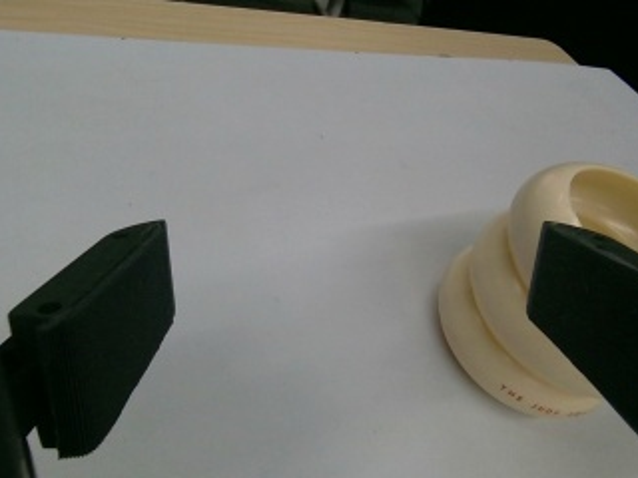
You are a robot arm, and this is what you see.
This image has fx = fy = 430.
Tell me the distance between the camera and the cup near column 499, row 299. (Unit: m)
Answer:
0.195 m
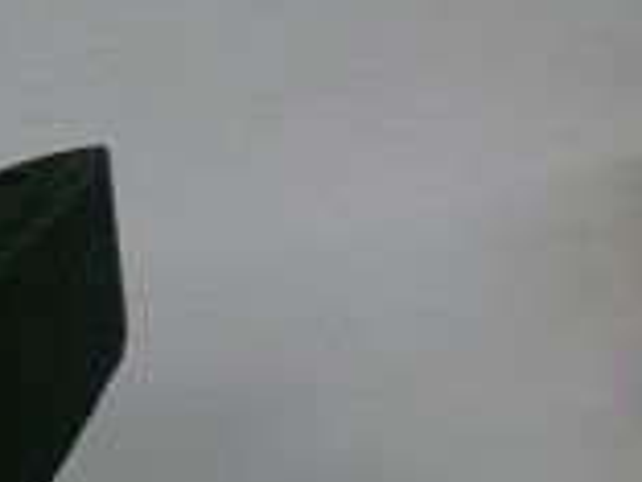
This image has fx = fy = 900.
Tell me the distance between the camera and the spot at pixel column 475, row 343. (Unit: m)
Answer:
0.232 m
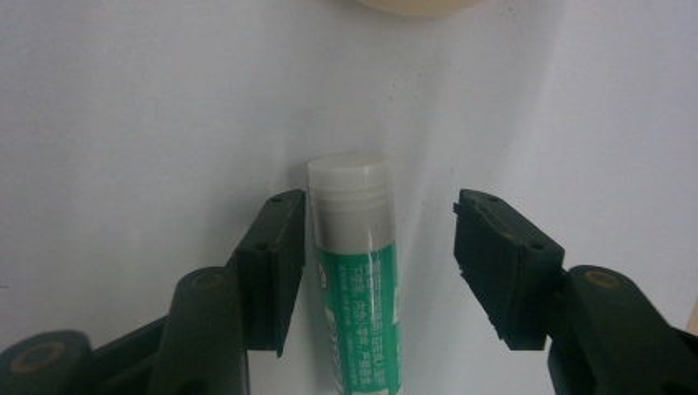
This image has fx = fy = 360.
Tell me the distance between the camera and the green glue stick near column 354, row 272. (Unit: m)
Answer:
0.106 m
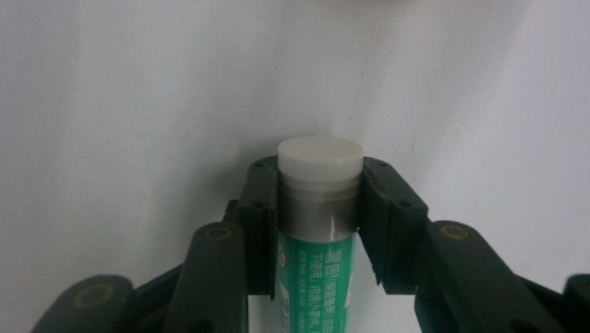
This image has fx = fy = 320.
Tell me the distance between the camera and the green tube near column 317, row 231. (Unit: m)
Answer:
0.078 m
